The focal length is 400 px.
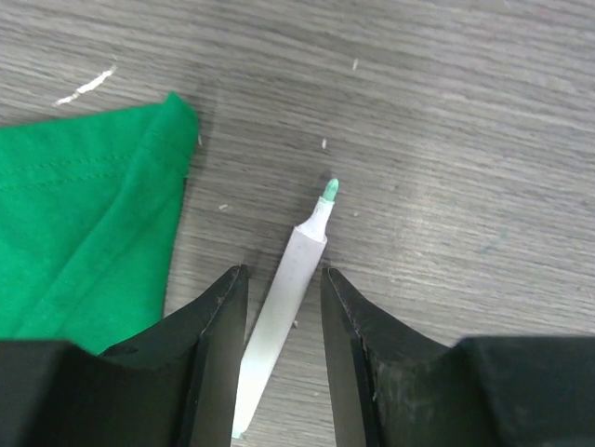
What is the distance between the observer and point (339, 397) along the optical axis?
9.1 centimetres

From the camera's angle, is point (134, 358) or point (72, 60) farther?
point (72, 60)

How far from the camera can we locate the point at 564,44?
5.11 inches

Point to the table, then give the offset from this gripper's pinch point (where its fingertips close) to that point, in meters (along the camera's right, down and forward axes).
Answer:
[505, 141], offset (0.077, -0.048, -0.011)

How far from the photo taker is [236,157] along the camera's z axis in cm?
14.0

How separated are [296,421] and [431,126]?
132 millimetres

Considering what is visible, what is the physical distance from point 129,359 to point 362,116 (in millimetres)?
103

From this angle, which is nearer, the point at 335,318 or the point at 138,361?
the point at 138,361

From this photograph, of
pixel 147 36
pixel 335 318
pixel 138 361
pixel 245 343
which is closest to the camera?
pixel 138 361

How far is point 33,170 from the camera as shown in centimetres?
13.4

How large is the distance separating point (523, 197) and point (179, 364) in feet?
0.435

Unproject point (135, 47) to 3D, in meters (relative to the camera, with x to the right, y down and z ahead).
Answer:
(-0.053, -0.057, 0.130)

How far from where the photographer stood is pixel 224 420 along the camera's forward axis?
0.095 meters

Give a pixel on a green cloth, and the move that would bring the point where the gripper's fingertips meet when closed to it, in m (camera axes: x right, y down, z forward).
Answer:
(41,233), offset (-0.085, -0.016, -0.009)

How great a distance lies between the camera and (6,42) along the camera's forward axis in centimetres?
12.9

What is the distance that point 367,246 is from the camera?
0.490 feet

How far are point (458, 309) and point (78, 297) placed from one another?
0.469 ft

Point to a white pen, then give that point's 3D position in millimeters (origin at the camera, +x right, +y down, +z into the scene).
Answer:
[284,307], at (-5, 32, 151)

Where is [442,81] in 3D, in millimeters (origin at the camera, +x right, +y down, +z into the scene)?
(48, -47, 133)

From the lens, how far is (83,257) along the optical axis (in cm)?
13.9
